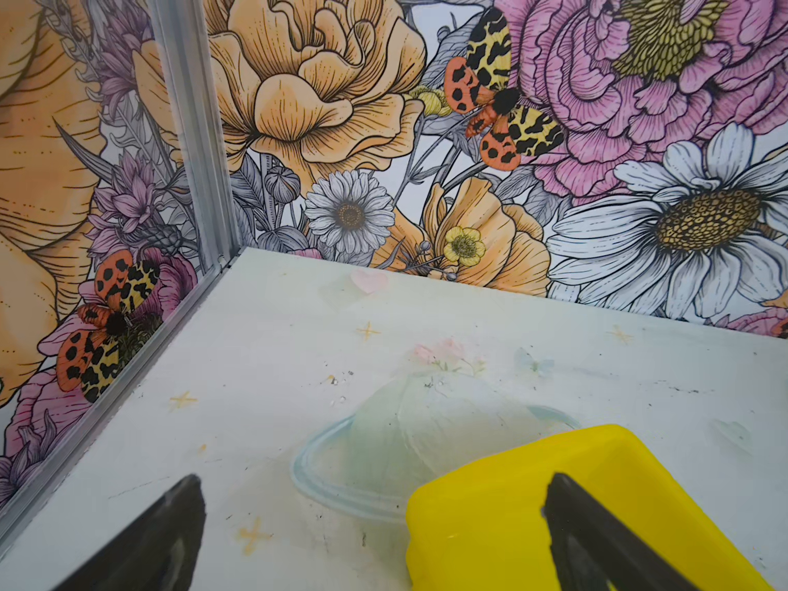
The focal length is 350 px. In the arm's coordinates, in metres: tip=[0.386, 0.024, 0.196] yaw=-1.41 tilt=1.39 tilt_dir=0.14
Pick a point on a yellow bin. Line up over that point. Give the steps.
Yellow bin: pixel (480, 562)
Spot straight below the gripper: below the image
Offset right in the image ≈ 0.090 m
Offset up in the image ≈ 0.044 m
Image right, in the arm's axes = (cos(yaw), sin(yaw)) = (cos(-1.41), sin(-1.41)) = (0.160, -0.987)
Image up, in the arm's axes = (-sin(yaw), cos(yaw)) = (0.987, 0.160)
Move = offset right × image right + offset up × image up = 0.090 × (0.160, -0.987) + 0.044 × (0.987, 0.160) = (0.058, -0.082) m
Target = tip + move = (0.386, 0.024) + (0.058, -0.082) = (0.444, -0.058) m
Length of the move = √(0.058² + (-0.082)²) = 0.100 m
Lined up to begin with (within 0.02 m)? 0.100 ≥ 0.02, so no
